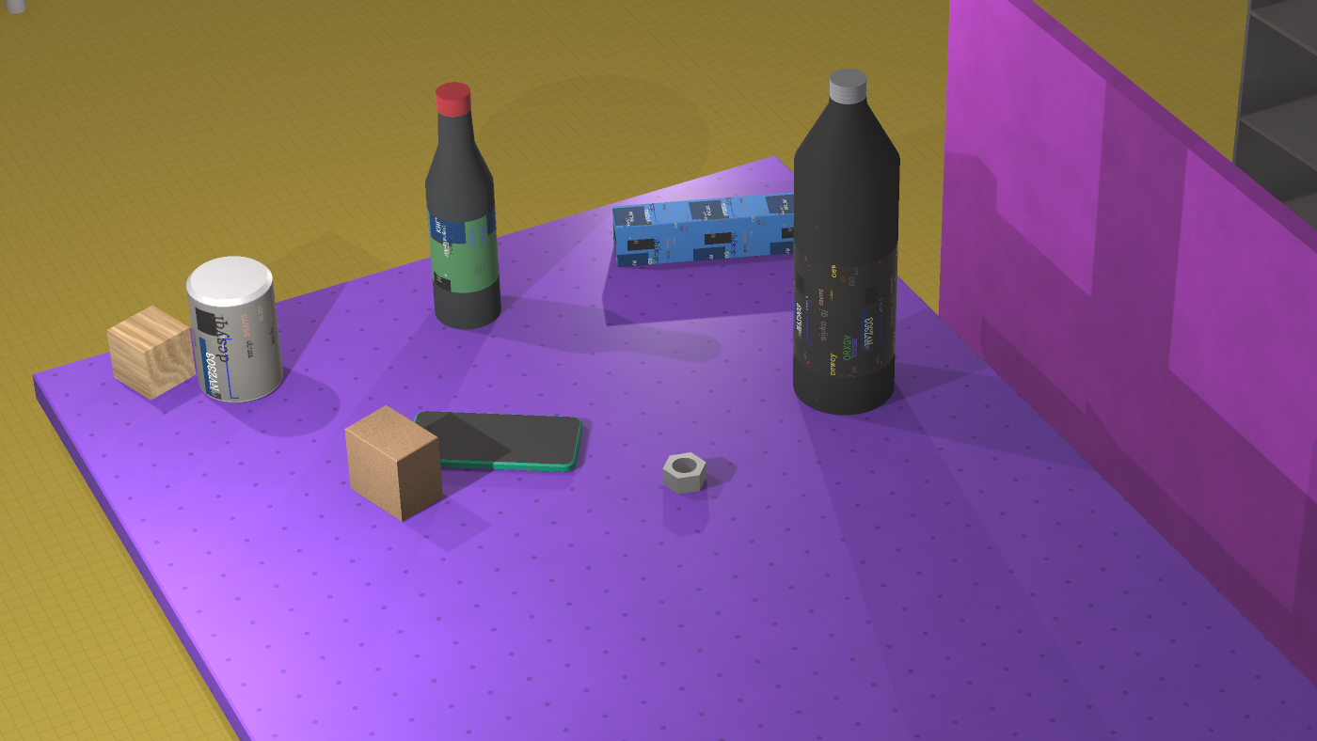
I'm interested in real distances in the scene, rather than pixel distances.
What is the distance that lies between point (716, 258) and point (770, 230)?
57 mm

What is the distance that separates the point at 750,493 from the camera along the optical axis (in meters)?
2.692

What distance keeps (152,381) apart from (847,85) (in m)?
0.668

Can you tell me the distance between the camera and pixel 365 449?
2.662m

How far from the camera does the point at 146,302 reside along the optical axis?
4008mm

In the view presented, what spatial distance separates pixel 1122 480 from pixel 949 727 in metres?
0.694

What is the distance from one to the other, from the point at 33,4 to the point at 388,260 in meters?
0.870

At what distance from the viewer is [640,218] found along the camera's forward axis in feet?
9.682

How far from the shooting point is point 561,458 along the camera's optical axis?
272.3 centimetres

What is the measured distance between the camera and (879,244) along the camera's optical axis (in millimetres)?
2682

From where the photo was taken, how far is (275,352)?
2.802m

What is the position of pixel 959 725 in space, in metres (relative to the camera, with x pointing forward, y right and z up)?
(2.457, 0.230, -0.270)

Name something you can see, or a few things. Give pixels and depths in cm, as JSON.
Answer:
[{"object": "phone", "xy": [504, 440], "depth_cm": 274.5}, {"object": "block", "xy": [151, 352], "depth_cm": 279.3}]

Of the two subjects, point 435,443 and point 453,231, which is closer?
point 435,443

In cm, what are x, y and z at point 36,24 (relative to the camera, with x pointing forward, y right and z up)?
(457.2, -88.2, 49.0)

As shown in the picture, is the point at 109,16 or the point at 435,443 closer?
the point at 435,443

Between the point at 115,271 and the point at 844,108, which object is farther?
the point at 115,271

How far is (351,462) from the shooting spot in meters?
2.688
